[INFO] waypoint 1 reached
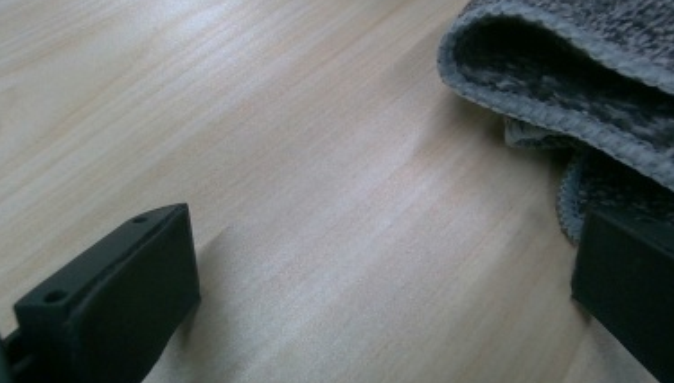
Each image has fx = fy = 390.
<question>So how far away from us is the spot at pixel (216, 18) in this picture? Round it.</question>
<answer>14 cm.</answer>
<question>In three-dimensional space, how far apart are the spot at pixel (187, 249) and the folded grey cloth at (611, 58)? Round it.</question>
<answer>Best guess: 10 cm.</answer>
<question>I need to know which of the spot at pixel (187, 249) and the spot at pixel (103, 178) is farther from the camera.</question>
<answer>The spot at pixel (103, 178) is the farther one.</answer>
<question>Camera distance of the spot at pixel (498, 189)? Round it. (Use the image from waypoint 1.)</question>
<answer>It's roughly 11 cm from the lens.</answer>
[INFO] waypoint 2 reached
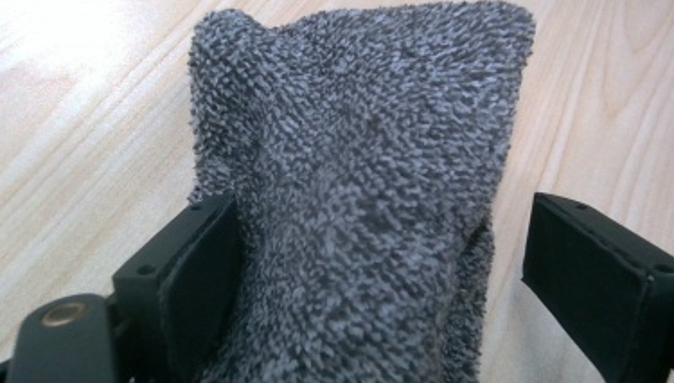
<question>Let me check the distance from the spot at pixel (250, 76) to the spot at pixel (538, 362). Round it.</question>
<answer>It comes to 11 cm.</answer>
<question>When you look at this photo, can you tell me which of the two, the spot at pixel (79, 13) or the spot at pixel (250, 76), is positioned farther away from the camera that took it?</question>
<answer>I think the spot at pixel (79, 13).</answer>
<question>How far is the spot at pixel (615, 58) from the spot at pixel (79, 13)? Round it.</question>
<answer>~22 cm</answer>
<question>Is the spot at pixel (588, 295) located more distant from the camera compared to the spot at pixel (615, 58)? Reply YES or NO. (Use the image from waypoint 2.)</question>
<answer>NO</answer>
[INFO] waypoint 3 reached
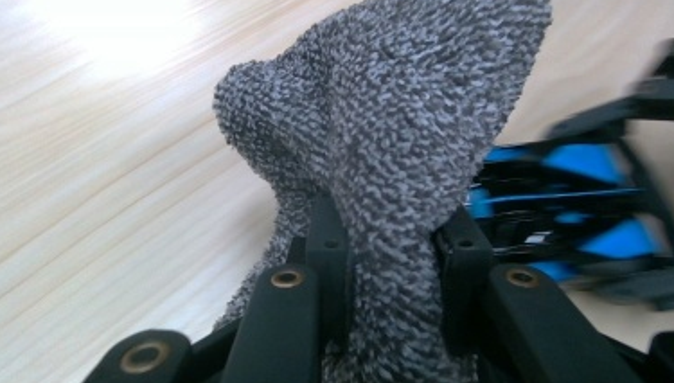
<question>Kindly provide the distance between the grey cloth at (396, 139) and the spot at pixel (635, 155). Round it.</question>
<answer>Somewhere around 15 cm.</answer>
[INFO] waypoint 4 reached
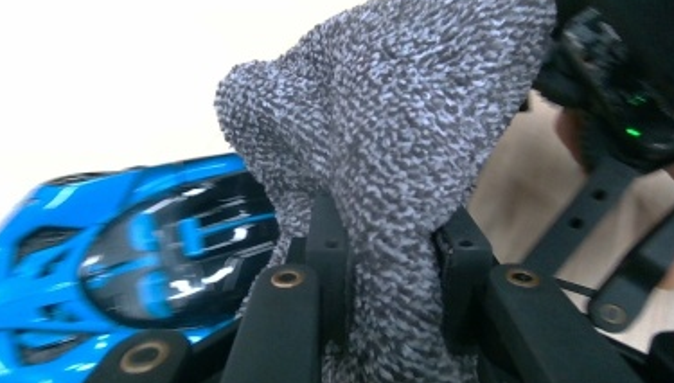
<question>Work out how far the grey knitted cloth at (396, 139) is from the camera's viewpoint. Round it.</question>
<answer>About 8 cm from the camera.</answer>
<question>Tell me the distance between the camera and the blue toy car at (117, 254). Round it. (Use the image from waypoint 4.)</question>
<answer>Close to 11 cm.</answer>
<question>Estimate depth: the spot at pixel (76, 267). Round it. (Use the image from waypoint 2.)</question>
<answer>About 11 cm.</answer>
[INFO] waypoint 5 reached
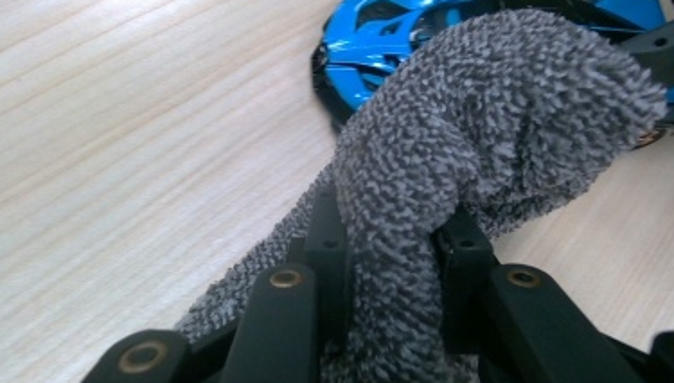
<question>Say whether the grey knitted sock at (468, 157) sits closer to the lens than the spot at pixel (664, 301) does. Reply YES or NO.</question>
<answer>YES</answer>
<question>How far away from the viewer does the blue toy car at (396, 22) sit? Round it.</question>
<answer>It's about 14 cm away.</answer>
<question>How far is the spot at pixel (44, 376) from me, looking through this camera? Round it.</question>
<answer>Looks like 10 cm.</answer>
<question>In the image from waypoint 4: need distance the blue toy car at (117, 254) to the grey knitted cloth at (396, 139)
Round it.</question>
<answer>Straight line: 9 cm.</answer>
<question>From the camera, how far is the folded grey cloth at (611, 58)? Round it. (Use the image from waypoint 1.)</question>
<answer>The camera is 8 cm from the folded grey cloth at (611, 58).</answer>
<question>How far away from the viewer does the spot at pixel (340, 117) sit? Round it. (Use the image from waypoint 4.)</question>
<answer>Its depth is about 9 cm.</answer>
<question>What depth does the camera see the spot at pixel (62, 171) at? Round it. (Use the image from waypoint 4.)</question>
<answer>The spot at pixel (62, 171) sits about 14 cm away.</answer>
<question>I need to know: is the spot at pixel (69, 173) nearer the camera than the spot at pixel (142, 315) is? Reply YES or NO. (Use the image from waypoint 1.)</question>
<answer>NO</answer>
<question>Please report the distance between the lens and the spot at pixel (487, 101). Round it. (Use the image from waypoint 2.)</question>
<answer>Looks like 8 cm.</answer>
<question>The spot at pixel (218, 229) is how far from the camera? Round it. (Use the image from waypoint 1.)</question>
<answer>Roughly 11 cm from the viewpoint.</answer>
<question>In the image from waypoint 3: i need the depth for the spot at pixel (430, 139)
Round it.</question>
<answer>8 cm or so.</answer>
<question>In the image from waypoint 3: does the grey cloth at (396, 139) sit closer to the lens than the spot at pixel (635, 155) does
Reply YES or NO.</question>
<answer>YES</answer>
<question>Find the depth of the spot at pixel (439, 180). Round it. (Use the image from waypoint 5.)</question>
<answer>Roughly 7 cm from the viewpoint.</answer>
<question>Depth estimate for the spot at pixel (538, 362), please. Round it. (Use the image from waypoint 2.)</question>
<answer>Somewhere near 11 cm.</answer>
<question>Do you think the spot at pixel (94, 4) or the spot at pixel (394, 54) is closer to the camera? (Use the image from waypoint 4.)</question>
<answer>the spot at pixel (394, 54)</answer>
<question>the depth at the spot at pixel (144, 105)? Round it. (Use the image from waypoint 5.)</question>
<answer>The spot at pixel (144, 105) sits about 14 cm away.</answer>
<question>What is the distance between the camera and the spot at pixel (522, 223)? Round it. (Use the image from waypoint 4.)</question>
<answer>Around 18 cm.</answer>
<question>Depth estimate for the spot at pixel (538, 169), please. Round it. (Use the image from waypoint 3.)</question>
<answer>16 cm, roughly.</answer>
